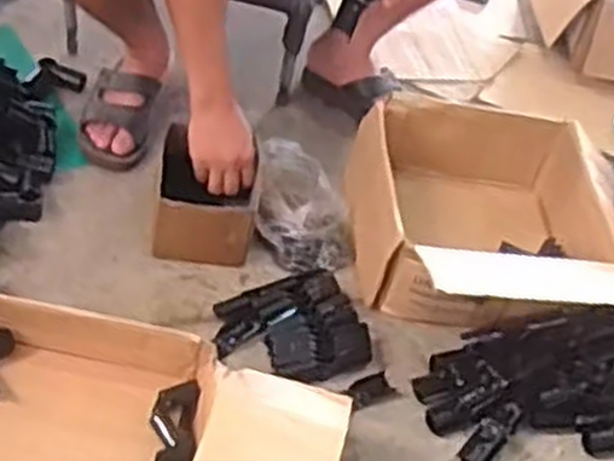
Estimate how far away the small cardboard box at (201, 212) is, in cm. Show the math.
Endpoints: (182, 123), (166, 259)
Real span: about 18.7 cm
Apparent span = sqrt((182 - 166)^2 + (259 - 123)^2) = 137 px
Focal length: about 930 px
Depth = focal length * real span / apparent span = 930 * 18.7 / 137 = 126.9 cm
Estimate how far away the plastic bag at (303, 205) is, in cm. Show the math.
Endpoints: (283, 138), (304, 272)
Real span: about 19.6 cm
Apparent span = sqrt((304 - 283)^2 + (272 - 138)^2) = 136 px
Depth = focal length * real span / apparent span = 930 * 19.6 / 136 = 134.0 cm
